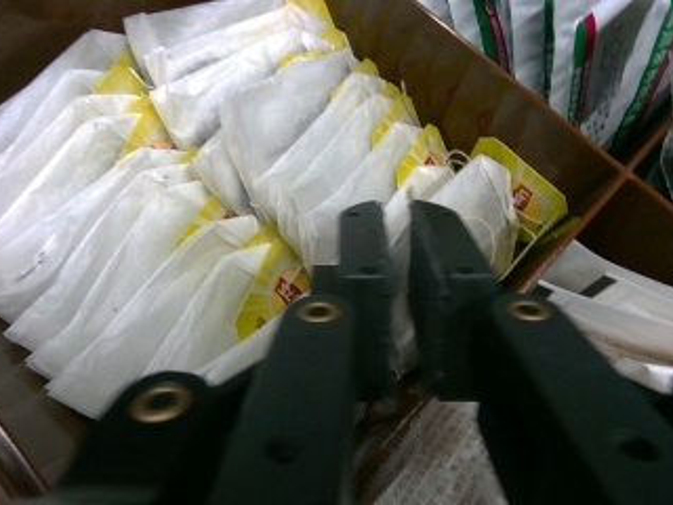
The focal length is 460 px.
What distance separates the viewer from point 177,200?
117 mm

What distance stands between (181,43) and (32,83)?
1.52 inches

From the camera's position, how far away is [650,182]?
0.106 metres

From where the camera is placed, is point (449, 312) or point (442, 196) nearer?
point (449, 312)

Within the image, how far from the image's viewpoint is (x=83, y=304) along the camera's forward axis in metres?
0.103

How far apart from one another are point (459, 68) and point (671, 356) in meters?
0.085

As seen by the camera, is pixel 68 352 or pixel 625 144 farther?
pixel 625 144

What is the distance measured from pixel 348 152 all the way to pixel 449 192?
29mm

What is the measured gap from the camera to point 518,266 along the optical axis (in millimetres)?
111

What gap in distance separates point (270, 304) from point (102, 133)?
6.1 cm

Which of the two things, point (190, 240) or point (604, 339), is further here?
point (190, 240)

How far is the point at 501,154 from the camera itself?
125 mm

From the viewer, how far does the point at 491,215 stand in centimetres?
11.1

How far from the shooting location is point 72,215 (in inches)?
4.31

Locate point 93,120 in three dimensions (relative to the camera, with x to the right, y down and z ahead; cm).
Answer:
(-6.1, -3.3, 11.9)

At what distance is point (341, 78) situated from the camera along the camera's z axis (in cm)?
13.1

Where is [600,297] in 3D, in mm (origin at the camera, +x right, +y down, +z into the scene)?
(56, 10, 92)

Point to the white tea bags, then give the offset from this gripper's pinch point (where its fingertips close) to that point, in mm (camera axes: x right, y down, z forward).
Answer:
(129, 221), offset (-60, -3, 4)
